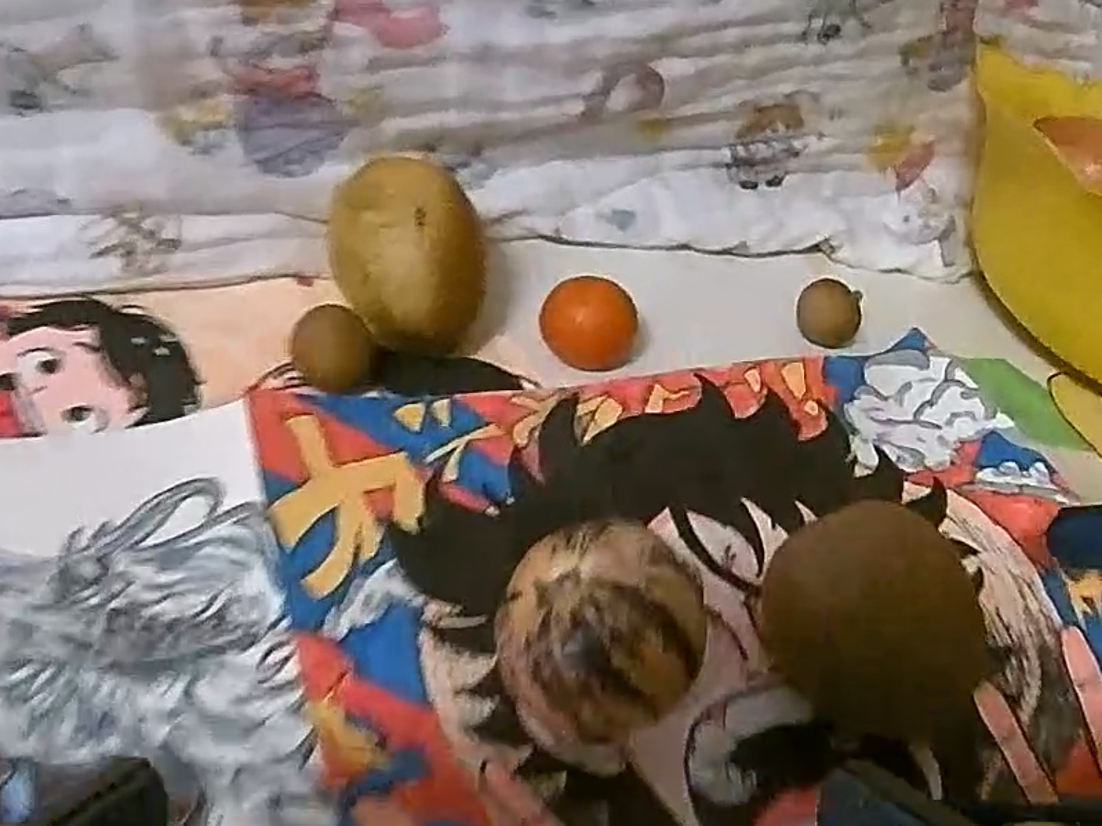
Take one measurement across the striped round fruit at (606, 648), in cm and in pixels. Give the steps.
Physical span ~ 5.0 cm
Opposite edges: (518, 561), (672, 712)
Span in the image = sqrt((672 - 518)**2 + (712 - 561)**2) = 216 px
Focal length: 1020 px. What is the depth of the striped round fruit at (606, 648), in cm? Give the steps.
Distance = focal length * physical span / span in the image = 1020 * 5.0 / 216 = 23.6 cm
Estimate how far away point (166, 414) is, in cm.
30.7
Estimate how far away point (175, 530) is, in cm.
27.2
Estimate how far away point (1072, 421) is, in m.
0.383
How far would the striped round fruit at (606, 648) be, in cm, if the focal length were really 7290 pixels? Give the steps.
Distance = focal length * physical span / span in the image = 7290 * 5.0 / 216 = 168.8 cm
